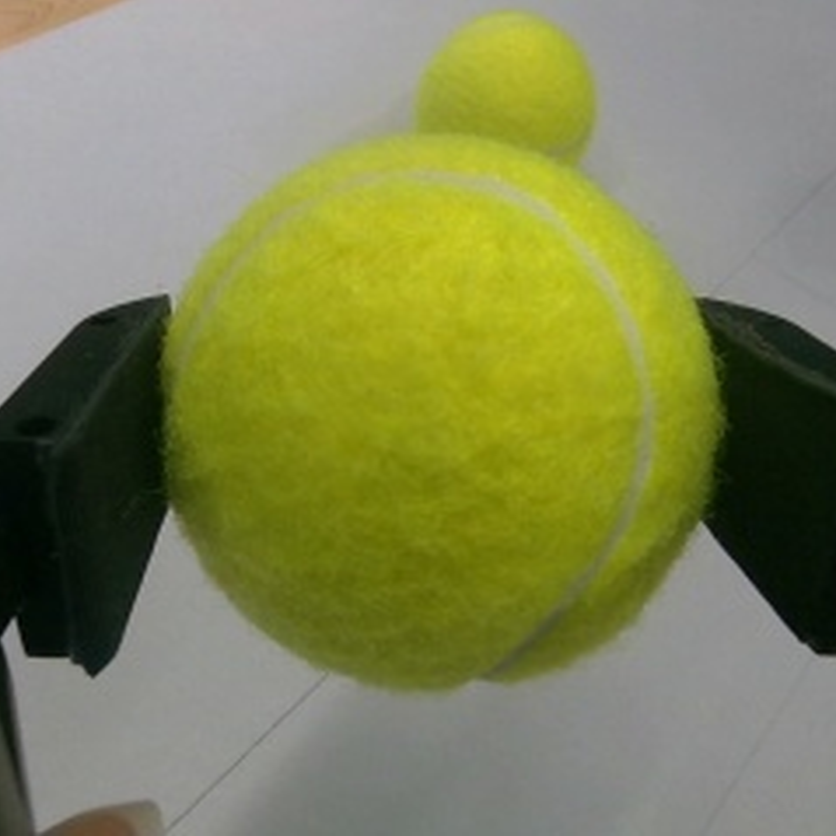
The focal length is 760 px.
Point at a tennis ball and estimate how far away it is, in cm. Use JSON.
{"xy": [442, 390], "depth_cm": 7.9}
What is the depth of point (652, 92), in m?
0.35
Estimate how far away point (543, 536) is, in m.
0.08
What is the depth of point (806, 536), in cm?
8.6
